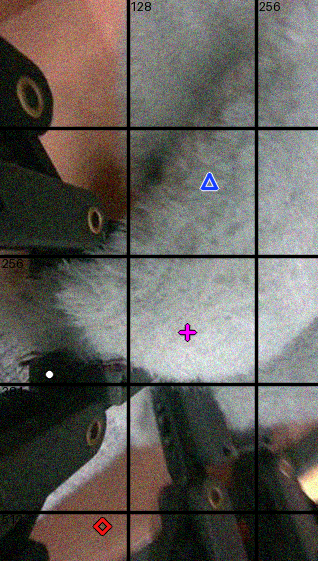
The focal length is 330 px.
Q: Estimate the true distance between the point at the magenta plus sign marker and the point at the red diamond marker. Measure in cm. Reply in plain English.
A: Estimated: 20.8cm.
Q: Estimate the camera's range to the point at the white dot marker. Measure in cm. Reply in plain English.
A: Maybe 8.3cm.
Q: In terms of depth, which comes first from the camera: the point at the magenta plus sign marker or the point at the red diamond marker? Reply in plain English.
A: The point at the magenta plus sign marker is closer.
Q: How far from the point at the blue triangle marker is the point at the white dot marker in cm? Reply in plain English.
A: About 6.3cm apart.
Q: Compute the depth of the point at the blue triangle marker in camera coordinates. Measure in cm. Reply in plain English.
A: Roughly 8.2cm.
